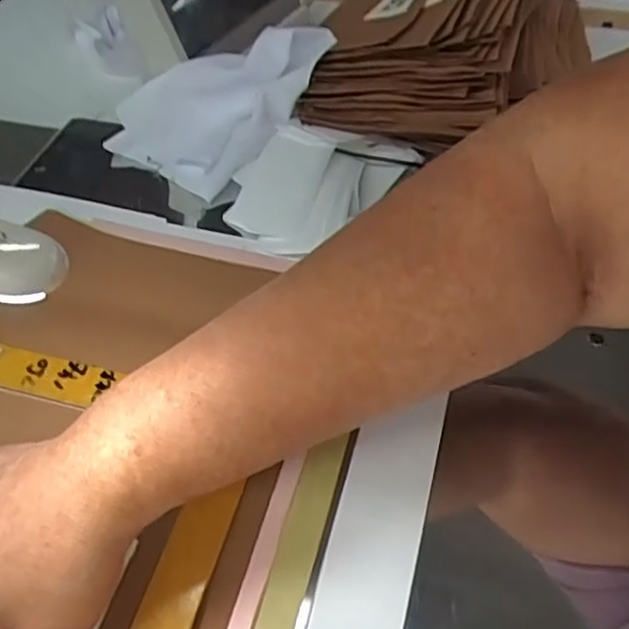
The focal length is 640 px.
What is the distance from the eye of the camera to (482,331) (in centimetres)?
24.2

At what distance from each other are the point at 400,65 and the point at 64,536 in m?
0.354

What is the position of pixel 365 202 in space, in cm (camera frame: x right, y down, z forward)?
(3.8, -8.2, 46.9)

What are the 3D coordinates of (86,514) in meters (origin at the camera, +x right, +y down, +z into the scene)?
(-0.085, 0.075, 0.239)

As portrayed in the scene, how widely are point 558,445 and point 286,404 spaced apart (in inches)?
9.11

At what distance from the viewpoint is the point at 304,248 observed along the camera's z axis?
1.292ft

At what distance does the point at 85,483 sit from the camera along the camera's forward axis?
9.48 inches

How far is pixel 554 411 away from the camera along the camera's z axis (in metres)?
0.399

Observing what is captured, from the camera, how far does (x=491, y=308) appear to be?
0.781 ft

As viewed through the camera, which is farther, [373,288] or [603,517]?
[603,517]

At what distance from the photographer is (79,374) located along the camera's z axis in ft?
1.138

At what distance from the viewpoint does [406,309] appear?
236 millimetres

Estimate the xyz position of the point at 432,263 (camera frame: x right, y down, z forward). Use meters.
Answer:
(0.043, -0.019, 0.234)

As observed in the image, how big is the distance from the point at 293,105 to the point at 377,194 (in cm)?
8.6

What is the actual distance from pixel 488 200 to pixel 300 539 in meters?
0.174

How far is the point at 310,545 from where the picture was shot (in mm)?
295

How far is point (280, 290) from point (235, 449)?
0.215ft

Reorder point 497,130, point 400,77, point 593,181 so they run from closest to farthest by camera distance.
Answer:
point 593,181 → point 497,130 → point 400,77

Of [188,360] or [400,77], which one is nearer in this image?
[188,360]

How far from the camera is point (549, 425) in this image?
39.7cm

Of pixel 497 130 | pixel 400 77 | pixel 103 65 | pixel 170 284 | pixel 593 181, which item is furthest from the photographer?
pixel 103 65

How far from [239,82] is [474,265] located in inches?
11.50
